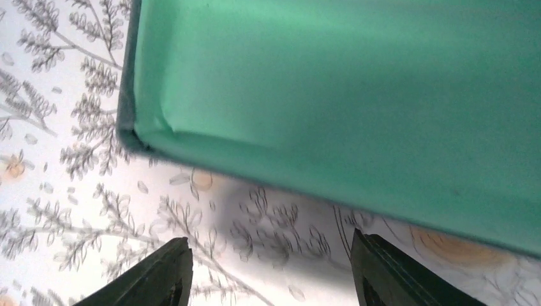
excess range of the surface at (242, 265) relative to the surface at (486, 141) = 22 mm
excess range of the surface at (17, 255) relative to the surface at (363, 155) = 38 mm
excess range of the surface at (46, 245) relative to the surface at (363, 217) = 31 mm
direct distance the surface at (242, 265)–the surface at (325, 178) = 49 mm
